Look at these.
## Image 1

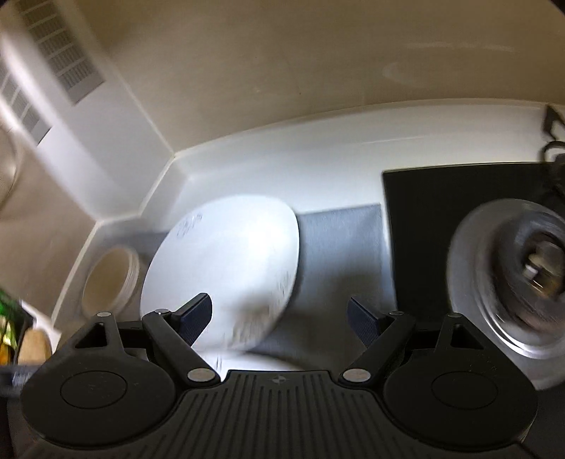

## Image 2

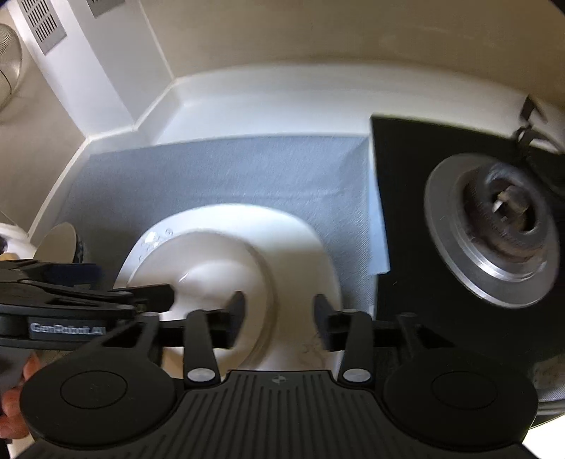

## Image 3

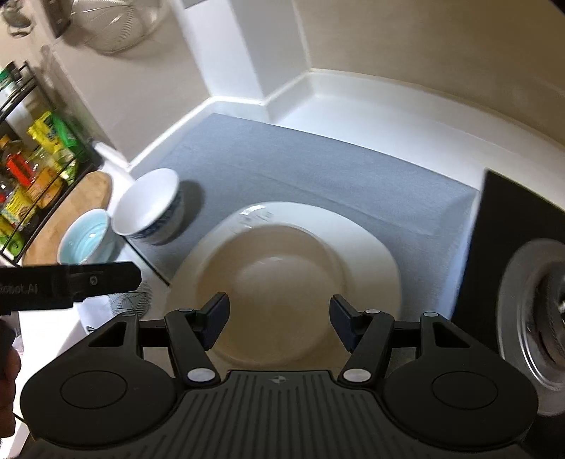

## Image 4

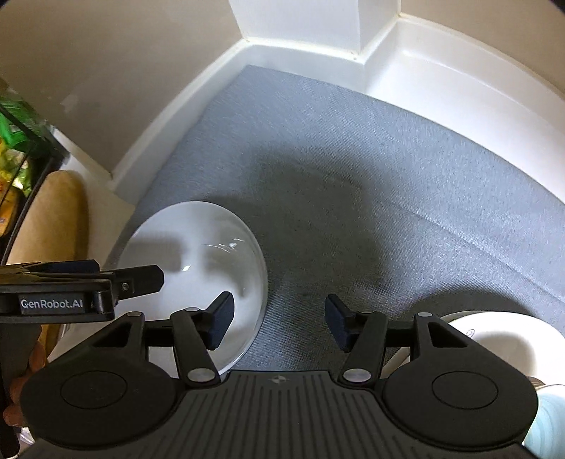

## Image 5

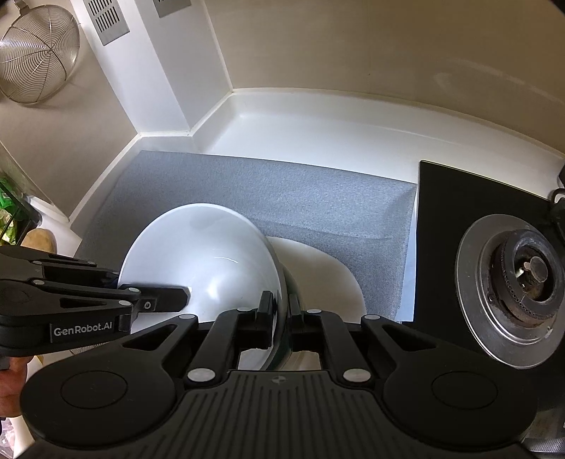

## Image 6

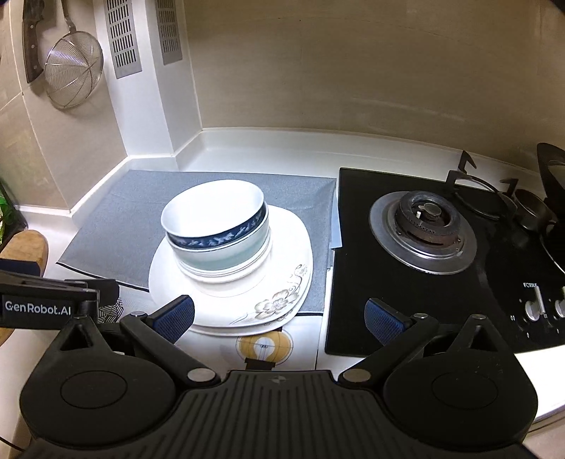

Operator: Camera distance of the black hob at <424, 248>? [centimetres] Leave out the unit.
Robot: 36.3
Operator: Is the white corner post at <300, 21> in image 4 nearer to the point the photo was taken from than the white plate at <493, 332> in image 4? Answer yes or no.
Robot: no
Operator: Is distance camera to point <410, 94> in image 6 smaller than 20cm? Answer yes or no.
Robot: no
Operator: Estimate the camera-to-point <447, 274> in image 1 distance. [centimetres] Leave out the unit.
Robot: 20.6
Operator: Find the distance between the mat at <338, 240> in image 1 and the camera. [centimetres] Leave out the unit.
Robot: 26.7
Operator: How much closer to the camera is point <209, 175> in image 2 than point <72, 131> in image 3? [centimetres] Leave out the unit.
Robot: 15.7
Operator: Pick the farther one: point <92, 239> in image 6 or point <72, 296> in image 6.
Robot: point <92, 239> in image 6
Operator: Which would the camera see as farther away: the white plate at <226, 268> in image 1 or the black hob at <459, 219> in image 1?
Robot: white plate
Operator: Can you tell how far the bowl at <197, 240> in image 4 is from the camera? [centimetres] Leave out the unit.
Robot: 18.1
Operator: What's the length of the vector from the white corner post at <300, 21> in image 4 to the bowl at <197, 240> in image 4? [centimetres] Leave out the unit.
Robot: 22.9
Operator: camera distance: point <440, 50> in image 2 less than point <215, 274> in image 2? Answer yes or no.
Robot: no
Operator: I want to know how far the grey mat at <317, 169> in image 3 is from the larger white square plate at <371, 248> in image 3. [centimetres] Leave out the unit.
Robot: 16.0
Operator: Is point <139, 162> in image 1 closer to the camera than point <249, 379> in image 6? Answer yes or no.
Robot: no
